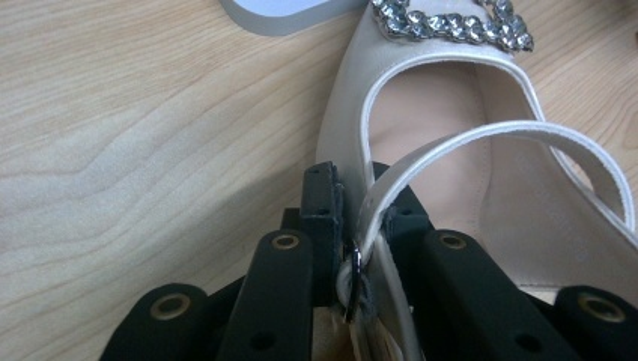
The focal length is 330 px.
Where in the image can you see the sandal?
(452, 142)

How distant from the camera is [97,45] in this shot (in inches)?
5.20

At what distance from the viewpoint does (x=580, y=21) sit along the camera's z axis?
191 mm

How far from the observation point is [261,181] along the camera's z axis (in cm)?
13.1

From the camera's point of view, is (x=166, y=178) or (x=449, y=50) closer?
(x=449, y=50)

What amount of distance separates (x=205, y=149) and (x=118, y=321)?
0.067 metres

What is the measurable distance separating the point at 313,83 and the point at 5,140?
11.8 cm

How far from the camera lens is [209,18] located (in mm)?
145

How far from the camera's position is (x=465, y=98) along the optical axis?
14.4 centimetres

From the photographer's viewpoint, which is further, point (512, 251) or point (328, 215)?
point (512, 251)

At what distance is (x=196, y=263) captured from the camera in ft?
0.388

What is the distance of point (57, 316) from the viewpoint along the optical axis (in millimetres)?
106

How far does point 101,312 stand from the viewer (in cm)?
10.9

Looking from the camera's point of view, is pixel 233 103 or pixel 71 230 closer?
pixel 71 230

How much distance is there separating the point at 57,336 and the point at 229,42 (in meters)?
0.126

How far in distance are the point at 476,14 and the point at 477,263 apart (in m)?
0.078

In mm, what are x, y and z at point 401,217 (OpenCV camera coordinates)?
(19, 9, 77)

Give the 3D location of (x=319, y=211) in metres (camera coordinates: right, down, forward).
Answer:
(0.000, 0.007, 0.079)
